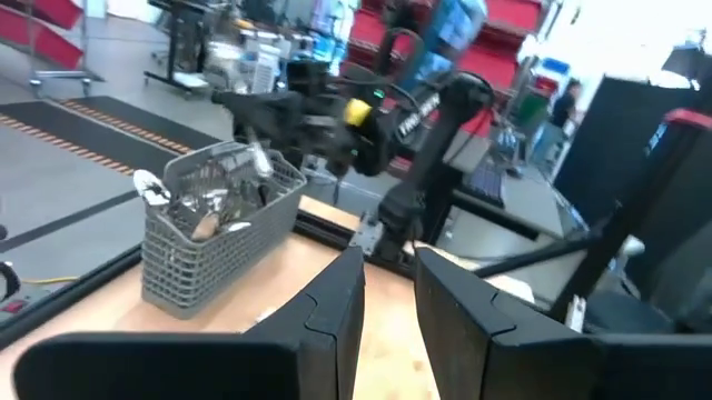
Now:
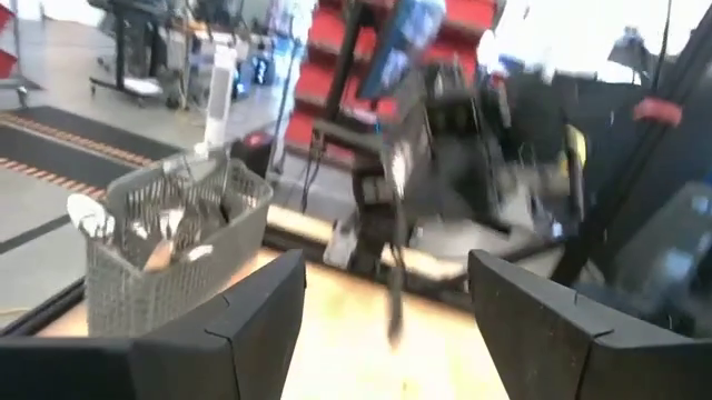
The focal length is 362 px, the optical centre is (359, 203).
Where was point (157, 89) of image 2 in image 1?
[203, 83]
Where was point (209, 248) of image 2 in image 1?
[247, 225]
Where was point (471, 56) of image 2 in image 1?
[511, 59]
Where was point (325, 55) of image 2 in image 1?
[364, 53]
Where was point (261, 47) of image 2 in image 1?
[303, 46]
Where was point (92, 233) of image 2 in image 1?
[152, 202]
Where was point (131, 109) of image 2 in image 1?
[180, 101]
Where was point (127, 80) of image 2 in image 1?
[177, 74]
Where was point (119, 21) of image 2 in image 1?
[174, 19]
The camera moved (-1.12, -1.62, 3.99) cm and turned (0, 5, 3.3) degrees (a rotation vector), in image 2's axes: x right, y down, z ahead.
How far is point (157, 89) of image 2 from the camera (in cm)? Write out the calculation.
Match in image 1: (203, 83)
Lens distortion: small
Corrected for the turn = (203, 83) rotated by (0, -5, -3.3) degrees = (157, 88)
Parallax in y = 88 - 89 = -1 px, too small to triangulate
Depth ≈ 407.4 cm
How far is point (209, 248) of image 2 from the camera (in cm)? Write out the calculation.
Match in image 1: (247, 225)
Lens distortion: small
Corrected for the turn = (247, 225) rotated by (0, -5, -3.3) degrees = (213, 233)
Parallax in y = 233 - 248 = -15 px
Pixels from centre = 233 - 203 = 30 px
Depth = (focal length · move down - pixels from centre · move ahead) / parallax = (362 · (-1.62) - 30 · 3.99) / (-15) = (-586.44 - 119.7) / (-15) = -706.14 / (-15) = 47.1 cm
